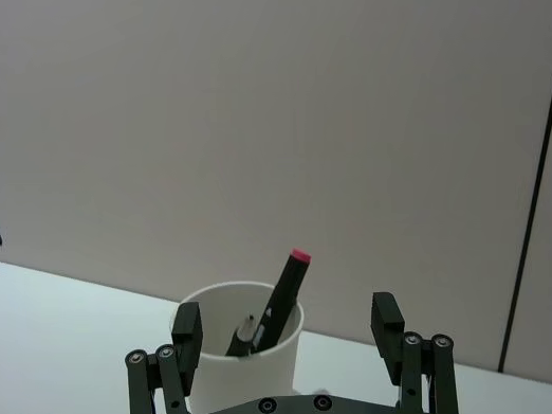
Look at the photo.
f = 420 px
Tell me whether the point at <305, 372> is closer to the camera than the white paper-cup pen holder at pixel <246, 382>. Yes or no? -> no
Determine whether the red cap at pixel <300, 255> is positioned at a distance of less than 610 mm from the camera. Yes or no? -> yes
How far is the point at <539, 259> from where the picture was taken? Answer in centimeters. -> The point at <539, 259> sits about 33.9 cm away.
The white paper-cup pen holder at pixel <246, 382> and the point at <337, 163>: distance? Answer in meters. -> Somewhere around 0.205 m.
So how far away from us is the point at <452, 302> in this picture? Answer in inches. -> Estimated at 14.9 in.
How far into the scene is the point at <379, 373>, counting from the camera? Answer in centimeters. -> Somewhere near 38.3 cm.
